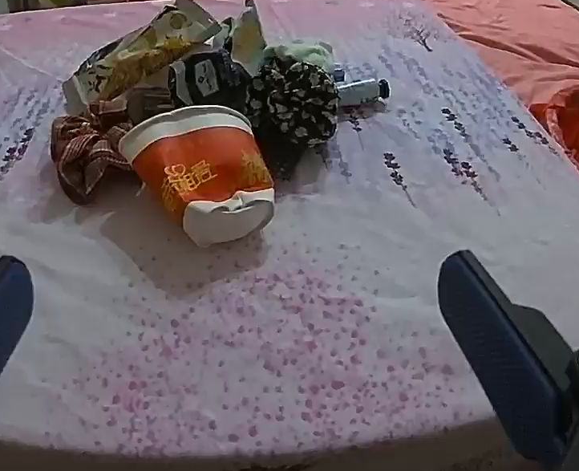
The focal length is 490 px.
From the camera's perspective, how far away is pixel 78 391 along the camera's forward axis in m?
0.212

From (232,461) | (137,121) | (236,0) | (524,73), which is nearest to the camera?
(232,461)

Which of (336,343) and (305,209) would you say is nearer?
(336,343)

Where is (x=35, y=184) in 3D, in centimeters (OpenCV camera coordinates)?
(-17.6, -3.0, 31.2)

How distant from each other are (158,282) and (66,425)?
0.316ft

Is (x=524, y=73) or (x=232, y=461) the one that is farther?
(x=524, y=73)

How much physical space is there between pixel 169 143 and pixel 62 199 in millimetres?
88

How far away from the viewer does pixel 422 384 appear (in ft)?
0.746

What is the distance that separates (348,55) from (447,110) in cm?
12.8

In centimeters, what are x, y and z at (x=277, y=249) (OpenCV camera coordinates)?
(-0.7, 0.8, 28.7)

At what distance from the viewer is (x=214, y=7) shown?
556 mm

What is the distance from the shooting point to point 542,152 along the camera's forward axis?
1.197ft

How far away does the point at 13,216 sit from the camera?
0.287 meters

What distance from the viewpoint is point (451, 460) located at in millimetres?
223

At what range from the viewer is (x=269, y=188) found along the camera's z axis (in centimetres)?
28.6

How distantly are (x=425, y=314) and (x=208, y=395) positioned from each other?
4.67 inches

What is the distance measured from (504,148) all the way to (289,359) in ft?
0.813

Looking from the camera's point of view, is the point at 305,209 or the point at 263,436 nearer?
the point at 263,436

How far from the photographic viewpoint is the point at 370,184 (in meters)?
0.332

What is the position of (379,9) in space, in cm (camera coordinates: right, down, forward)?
(12.1, -28.2, 57.5)

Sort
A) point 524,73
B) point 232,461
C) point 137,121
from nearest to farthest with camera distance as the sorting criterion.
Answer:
1. point 232,461
2. point 137,121
3. point 524,73

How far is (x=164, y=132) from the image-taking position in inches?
11.29

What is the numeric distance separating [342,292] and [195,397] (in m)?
0.096
